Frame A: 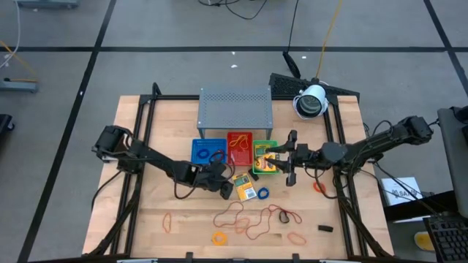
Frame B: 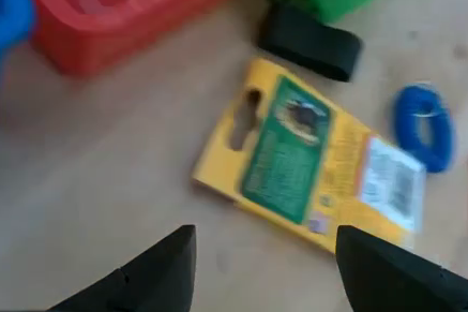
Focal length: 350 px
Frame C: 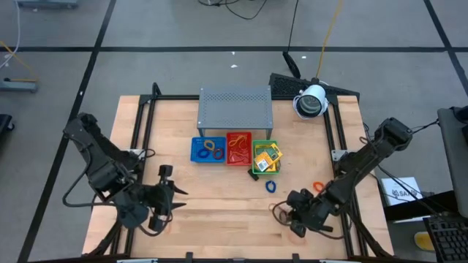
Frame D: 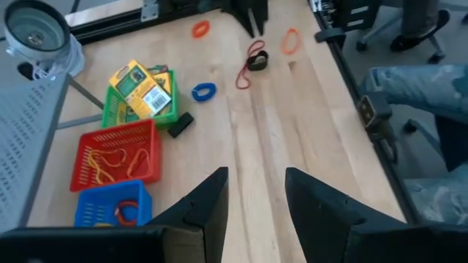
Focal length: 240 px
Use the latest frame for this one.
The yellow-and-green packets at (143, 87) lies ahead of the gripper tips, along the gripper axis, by 36 cm.
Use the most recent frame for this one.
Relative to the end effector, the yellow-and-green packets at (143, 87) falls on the left.
